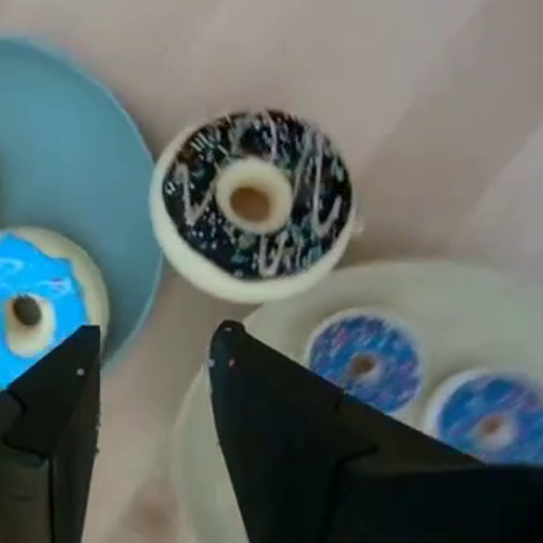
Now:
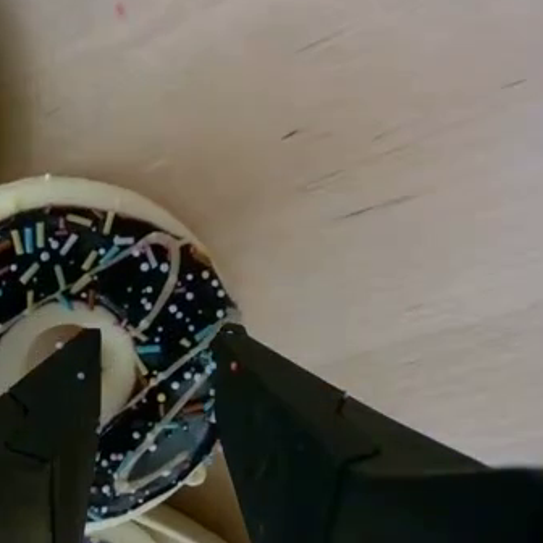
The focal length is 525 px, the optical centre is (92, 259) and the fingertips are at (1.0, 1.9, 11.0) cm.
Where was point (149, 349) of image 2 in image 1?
[284, 161]
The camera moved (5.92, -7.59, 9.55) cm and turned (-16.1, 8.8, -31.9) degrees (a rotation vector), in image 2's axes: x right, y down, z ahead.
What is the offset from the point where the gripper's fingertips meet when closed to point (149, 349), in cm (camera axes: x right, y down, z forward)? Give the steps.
In image 1: (284, 161)
Lens distortion: small
Corrected for the turn = (284, 161) rotated by (16.1, -8.8, 31.9) degrees = (272, 114)
Parallax in y = 114 - 349 = -235 px
Pixels from centre = 114 - 259 = -145 px
Depth = (focal length × move down - pixels from centre × move ahead) / parallax = (525 × (-7.59) - (-145) × 9.55) / (-235) = (-3984.75 - (-1384.75)) / (-235) = -2600 / (-235) = 11.1 cm
Right of the camera = (x - centre x) × depth / focal length = (149 - 92) × 11.1 / 525 = 1.2 cm
Down from the camera = (y - centre y) × depth / focal length = (349 - 259) × 11.1 / 525 = 1.9 cm
Offset = (right, down, depth) - fingertips = (1.2, 1.9, 11.1) - (1.0, 1.9, 11.0) = (0.2, 0.0, 0.1) cm
If I closed now, would that point be between the fingertips? yes
